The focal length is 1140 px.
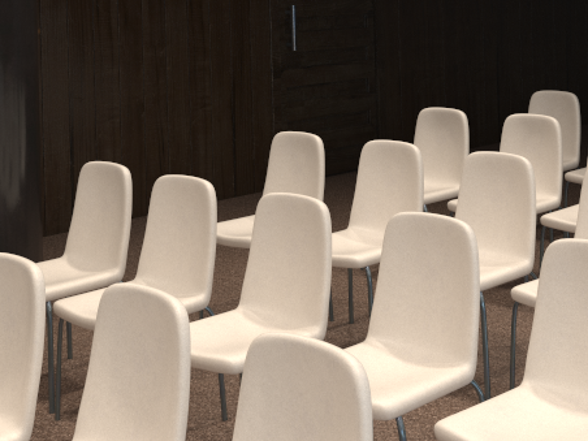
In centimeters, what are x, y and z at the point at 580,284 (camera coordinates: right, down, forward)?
(84, 18, 346)

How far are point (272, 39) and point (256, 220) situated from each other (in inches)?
196

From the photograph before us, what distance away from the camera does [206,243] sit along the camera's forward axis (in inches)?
180

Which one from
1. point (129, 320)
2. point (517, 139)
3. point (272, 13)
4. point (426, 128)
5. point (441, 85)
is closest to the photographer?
point (129, 320)

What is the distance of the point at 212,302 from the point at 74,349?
922 mm

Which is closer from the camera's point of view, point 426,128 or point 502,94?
point 426,128

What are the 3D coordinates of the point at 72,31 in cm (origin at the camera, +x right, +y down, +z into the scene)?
(-153, -128, 779)

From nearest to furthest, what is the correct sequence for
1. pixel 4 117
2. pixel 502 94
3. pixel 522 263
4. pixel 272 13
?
1. pixel 522 263
2. pixel 4 117
3. pixel 272 13
4. pixel 502 94

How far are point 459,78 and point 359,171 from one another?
5.59 metres

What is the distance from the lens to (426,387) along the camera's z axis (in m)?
3.55

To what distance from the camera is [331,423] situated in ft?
8.43

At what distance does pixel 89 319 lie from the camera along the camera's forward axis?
438cm

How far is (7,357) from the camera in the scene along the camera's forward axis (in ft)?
11.4

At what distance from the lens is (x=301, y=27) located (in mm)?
9416

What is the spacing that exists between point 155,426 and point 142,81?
5509 millimetres

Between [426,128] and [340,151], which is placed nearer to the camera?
[426,128]

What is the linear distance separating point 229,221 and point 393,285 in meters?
2.06

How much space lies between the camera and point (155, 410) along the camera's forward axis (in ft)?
9.95

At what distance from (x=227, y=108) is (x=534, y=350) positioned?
563 centimetres

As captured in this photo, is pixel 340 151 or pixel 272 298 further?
pixel 340 151

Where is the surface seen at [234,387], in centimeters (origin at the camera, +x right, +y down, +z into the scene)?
(-25, 67, 500)

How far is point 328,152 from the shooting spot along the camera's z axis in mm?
9831

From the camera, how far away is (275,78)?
920cm
